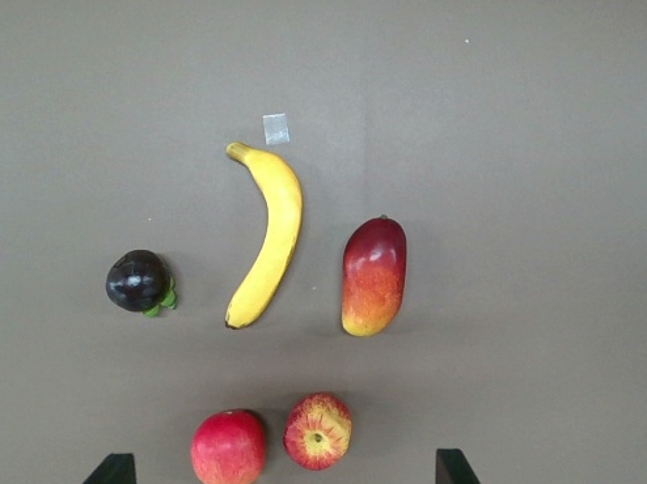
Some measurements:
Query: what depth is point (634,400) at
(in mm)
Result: 551 millimeters
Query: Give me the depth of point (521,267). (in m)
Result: 0.542 meters
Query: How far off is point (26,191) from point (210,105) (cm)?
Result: 21.4 centimeters
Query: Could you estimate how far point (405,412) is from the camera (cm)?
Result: 55.0 centimeters
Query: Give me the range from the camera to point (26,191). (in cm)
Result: 53.3 centimeters
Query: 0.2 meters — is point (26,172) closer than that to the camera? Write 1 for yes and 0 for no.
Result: 0
